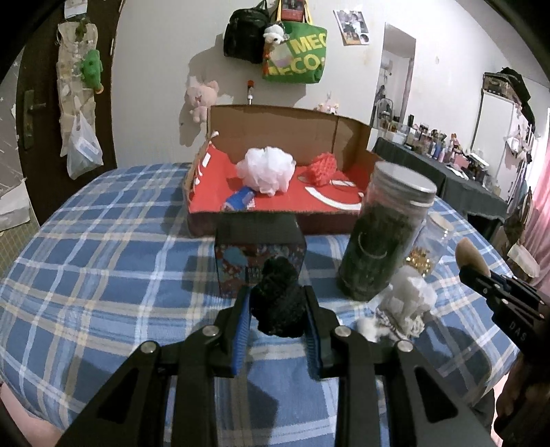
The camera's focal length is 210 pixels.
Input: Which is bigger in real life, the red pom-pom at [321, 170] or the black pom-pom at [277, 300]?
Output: The red pom-pom.
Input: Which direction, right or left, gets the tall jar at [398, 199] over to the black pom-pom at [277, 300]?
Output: Left.
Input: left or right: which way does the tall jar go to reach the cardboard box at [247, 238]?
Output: Left.
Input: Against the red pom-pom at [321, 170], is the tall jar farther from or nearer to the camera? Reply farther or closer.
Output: Closer.
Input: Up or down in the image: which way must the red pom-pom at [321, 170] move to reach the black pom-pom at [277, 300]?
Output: Down.
